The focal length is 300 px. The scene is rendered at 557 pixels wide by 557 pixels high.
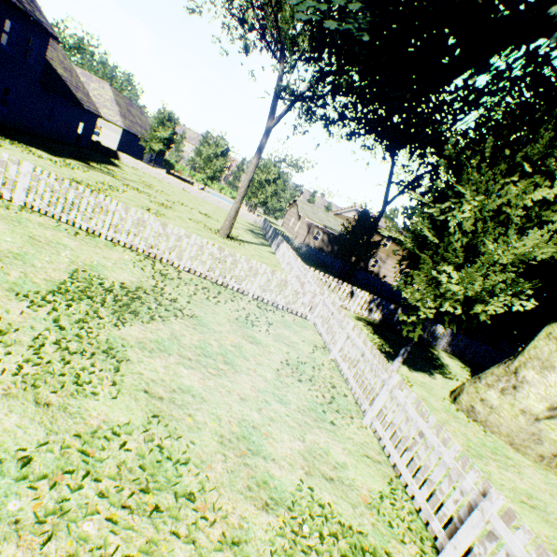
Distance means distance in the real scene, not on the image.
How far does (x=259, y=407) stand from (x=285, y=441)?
734mm

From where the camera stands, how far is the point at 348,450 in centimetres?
534

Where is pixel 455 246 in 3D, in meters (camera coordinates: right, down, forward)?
(5.08, -0.94, 8.62)

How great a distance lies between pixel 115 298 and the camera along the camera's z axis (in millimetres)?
6398

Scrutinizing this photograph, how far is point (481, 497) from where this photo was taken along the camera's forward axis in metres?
3.92

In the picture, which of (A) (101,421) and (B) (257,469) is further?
(B) (257,469)

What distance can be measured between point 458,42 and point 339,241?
13212mm

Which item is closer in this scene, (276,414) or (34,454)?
(34,454)

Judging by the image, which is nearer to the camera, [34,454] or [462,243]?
[34,454]

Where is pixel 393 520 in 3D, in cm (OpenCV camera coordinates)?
(166, 349, 437)

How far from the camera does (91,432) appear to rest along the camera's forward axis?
11.5 feet

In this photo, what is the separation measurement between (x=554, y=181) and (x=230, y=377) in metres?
9.62

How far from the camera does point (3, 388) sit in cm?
353

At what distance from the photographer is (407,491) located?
4.95 m

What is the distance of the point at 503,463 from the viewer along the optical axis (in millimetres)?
7672

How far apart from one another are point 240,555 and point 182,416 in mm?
1832

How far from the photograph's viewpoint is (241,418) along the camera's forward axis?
4.88 metres

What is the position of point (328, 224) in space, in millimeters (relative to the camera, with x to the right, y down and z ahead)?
(7455, -8099, 44784)

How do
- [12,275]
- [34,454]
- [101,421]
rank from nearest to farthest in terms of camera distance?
[34,454] → [101,421] → [12,275]

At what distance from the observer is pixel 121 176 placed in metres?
23.3

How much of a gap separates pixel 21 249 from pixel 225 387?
18.0ft

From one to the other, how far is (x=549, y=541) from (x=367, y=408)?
3765 millimetres

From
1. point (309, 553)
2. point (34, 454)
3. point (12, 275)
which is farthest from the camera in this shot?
point (12, 275)
